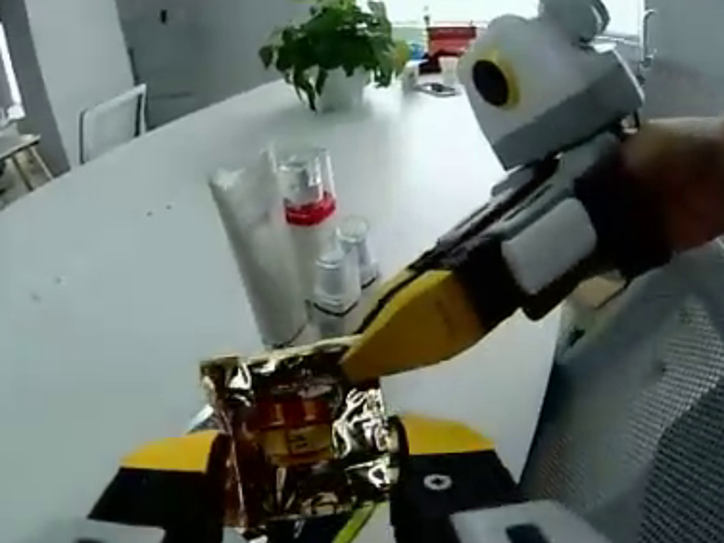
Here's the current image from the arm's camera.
Say which is nearer to the lens: the crinkled gold sachet seen at (296, 426) or the potted plant seen at (335, 37). Reply in plain English. The crinkled gold sachet is closest.
Estimate the distance between the camera and the point at (600, 346). Reply in plain English. 27.6cm, roughly.
Depth estimate for the point at (179, 398), please. Reply in plain English. Maybe 31.1cm.
Which of the two, the point at (68, 423) or the point at (216, 14), is further from the camera? Reply in plain English. The point at (216, 14) is further.
distance from camera to the point at (89, 39)? Reply in plain English. I'd estimate 198.4cm.
the depth at the point at (275, 238)? Reply in plain English. The point at (275, 238) sits about 27.6cm away.
Find the distance between the point at (143, 304) and the camera. Reply in plain English. The point at (143, 304) sits about 41.6cm away.
The crinkled gold sachet seen at (296, 426) to the point at (600, 346), how far? Reply in plain English. Roughly 25.8cm.
